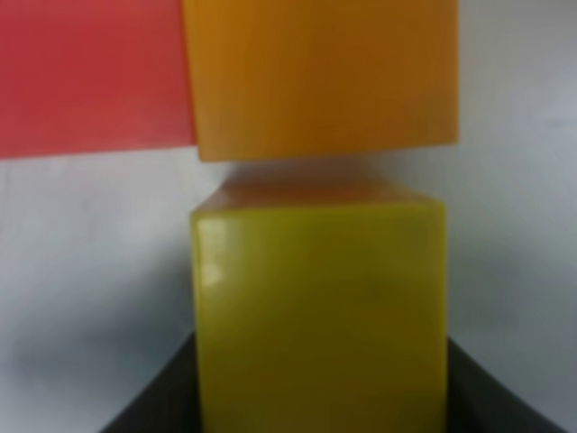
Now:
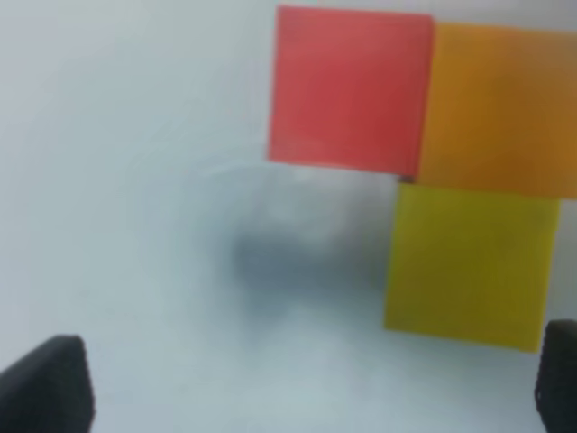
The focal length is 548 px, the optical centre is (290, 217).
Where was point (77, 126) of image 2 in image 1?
out of view
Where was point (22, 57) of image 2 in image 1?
out of view
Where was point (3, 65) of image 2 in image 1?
out of view
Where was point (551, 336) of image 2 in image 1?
on the gripper
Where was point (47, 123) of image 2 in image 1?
out of view
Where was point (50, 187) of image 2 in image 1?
out of view
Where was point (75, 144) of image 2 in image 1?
out of view
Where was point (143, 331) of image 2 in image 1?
out of view
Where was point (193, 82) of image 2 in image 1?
out of view
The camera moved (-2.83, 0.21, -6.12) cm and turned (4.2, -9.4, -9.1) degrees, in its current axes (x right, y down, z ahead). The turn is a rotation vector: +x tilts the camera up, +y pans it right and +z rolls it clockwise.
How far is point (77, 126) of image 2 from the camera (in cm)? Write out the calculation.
Match in image 1: out of view, so can't triangulate
Estimated depth: about 20.3 cm
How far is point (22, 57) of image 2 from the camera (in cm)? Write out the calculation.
Match in image 1: out of view, so can't triangulate
Estimated depth: about 20.5 cm
